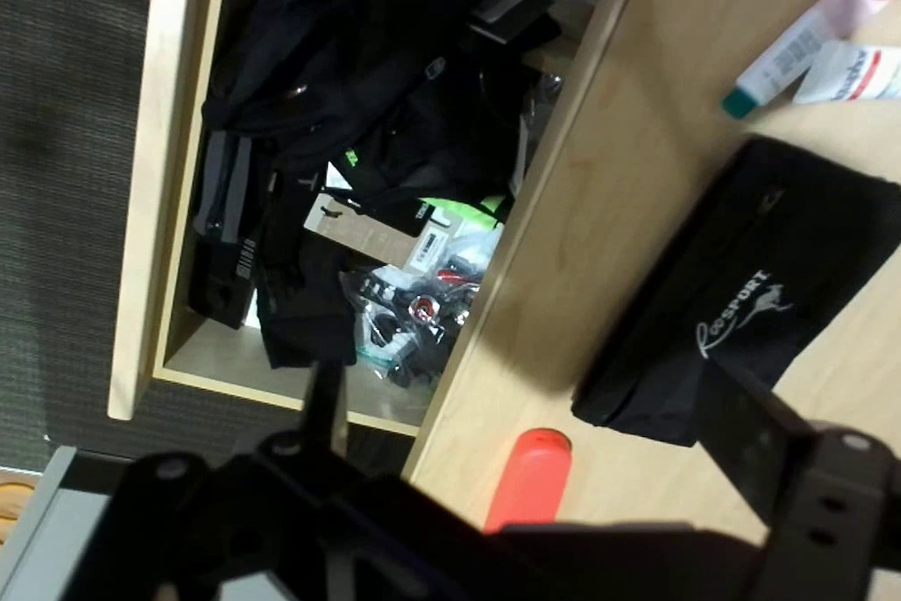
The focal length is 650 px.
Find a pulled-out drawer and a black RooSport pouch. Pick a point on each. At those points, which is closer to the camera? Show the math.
Pulled-out drawer: pixel (144, 204), depth ~ 41.2 cm
Black RooSport pouch: pixel (745, 275), depth ~ 31.2 cm
Depths: 31.2 < 41.2
Closer to the camera: black RooSport pouch
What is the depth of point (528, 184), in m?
0.314
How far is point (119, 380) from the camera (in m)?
0.495
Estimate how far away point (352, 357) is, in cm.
58.7
